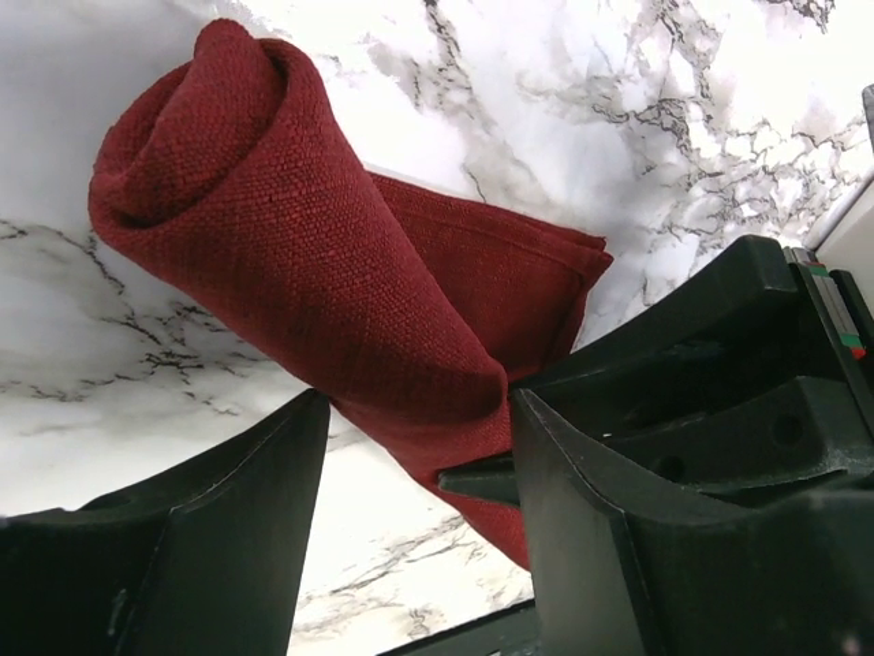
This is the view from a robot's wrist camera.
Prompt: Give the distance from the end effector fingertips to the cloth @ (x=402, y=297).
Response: The distance from the fingertips to the cloth @ (x=402, y=297) is 40 millimetres.

